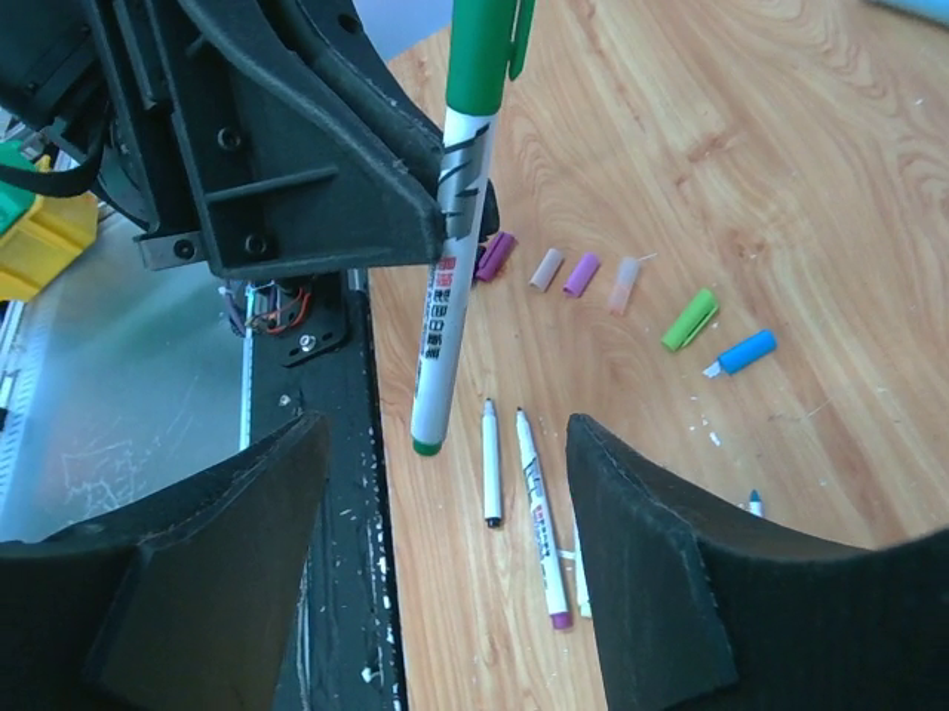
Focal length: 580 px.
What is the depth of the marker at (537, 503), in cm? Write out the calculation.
Actual size ≈ 12.9 cm
Opposite edges: (519, 409), (562, 628)
Apparent size = √((562 - 519)² + (628 - 409)²) = 223 px
Depth = focal length × actual size / apparent size = 580 × 12.9 / 223 = 33.6 cm
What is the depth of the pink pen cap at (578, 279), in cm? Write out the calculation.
Actual size ≈ 3.3 cm
Opposite edges: (569, 295), (594, 255)
Apparent size = √((594 - 569)² + (295 - 255)²) = 47 px
Depth = focal length × actual size / apparent size = 580 × 3.3 / 47 = 40.7 cm
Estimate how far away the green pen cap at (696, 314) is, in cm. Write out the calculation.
Actual size ≈ 4.2 cm
Opposite edges: (670, 348), (713, 294)
Apparent size = √((713 - 670)² + (348 - 294)²) = 69 px
Depth = focal length × actual size / apparent size = 580 × 4.2 / 69 = 35.3 cm
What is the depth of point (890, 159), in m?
0.338
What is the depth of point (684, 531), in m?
0.074
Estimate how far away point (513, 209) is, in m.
0.458
